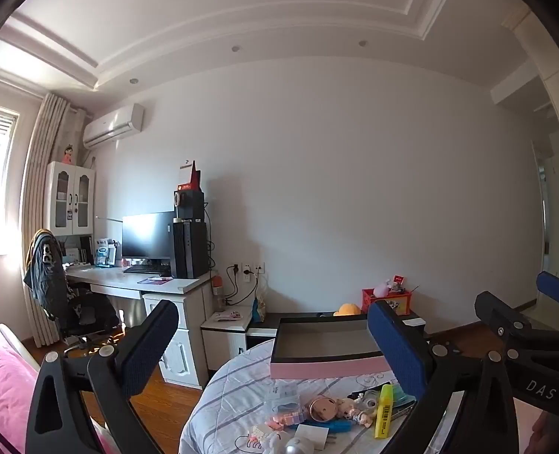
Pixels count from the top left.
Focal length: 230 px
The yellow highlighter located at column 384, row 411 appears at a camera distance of 9.9 in.
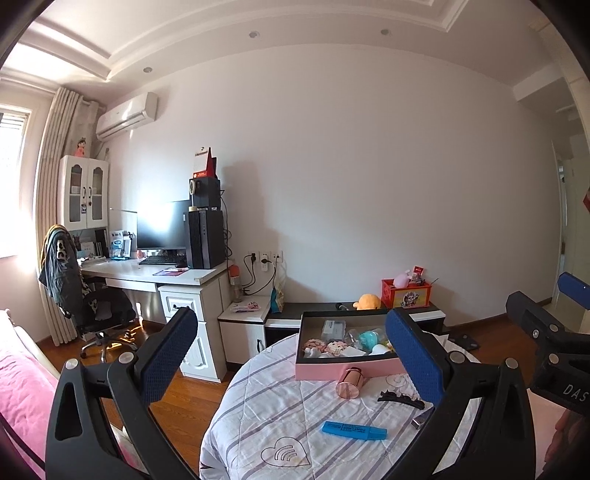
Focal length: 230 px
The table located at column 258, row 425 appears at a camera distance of 11.1 in.
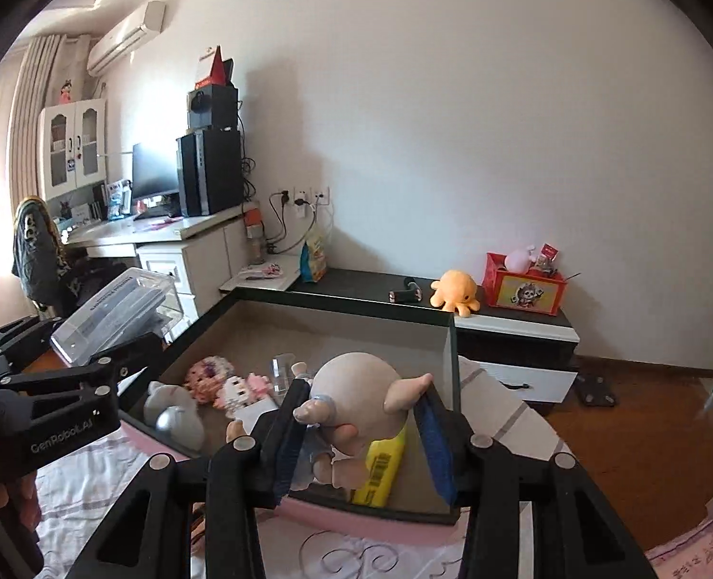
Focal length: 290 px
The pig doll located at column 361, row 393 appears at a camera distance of 3.7 in.
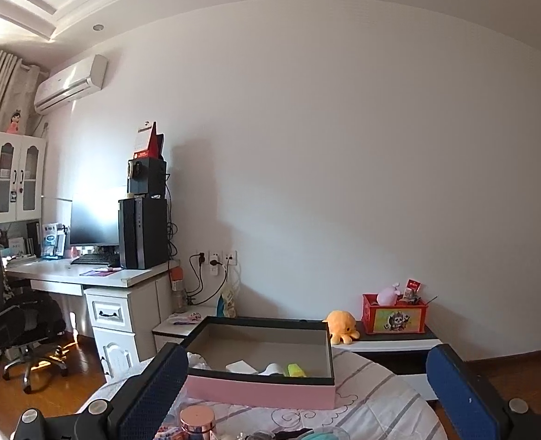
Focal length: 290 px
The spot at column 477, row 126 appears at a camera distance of 56.6 in.
